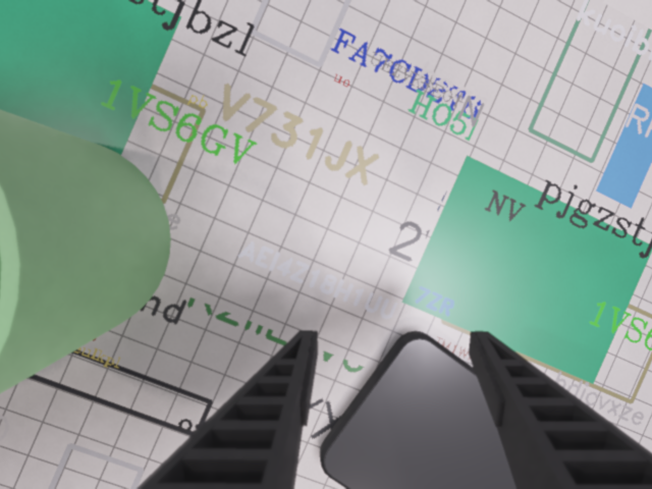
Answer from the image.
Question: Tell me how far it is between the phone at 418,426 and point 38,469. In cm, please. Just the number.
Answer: 14.7

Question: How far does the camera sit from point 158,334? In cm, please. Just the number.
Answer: 18.5

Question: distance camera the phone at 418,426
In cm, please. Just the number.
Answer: 18.4

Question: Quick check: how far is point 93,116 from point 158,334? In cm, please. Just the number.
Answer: 8.6

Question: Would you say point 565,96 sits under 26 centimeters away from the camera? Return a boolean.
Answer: True

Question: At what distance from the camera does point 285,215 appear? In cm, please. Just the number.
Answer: 18.5

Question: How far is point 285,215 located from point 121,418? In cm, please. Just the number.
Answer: 10.1

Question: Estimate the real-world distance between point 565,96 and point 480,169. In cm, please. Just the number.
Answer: 4.8

